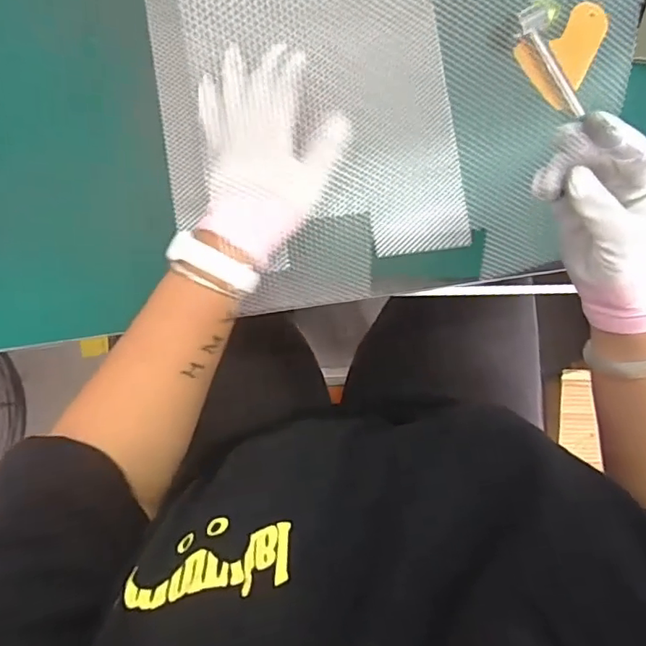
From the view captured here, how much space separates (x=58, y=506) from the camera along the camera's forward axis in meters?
0.31

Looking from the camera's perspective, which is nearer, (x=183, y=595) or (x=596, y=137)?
(x=183, y=595)

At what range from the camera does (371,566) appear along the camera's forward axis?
0.25 m

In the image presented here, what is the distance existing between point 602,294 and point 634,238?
0.05 metres

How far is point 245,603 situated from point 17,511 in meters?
0.15

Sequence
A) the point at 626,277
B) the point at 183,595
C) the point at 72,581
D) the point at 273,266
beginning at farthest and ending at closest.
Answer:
1. the point at 273,266
2. the point at 626,277
3. the point at 72,581
4. the point at 183,595

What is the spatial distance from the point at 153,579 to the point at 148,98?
439 millimetres

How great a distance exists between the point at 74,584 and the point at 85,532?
30 mm

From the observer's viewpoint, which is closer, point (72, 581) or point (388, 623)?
point (388, 623)

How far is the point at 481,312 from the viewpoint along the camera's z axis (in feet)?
2.08

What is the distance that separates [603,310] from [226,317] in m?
0.27

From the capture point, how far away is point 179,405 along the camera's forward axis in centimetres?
38.3

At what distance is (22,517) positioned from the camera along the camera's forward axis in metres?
0.30

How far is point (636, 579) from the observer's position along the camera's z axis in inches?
9.44

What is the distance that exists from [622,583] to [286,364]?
0.46m

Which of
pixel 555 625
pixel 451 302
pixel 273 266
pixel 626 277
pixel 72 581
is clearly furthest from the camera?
pixel 451 302

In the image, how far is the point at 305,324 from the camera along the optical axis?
3.886 feet

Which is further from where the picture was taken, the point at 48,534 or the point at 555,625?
the point at 48,534

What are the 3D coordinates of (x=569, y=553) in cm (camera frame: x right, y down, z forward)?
(11.9, 11.0, 25.1)

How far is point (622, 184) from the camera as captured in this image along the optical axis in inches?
12.84

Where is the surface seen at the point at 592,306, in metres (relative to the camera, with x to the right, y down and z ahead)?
(0.200, -0.013, 0.377)

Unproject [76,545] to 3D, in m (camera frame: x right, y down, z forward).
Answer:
(-0.127, 0.116, 0.298)

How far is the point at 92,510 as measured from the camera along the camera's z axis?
0.32 metres
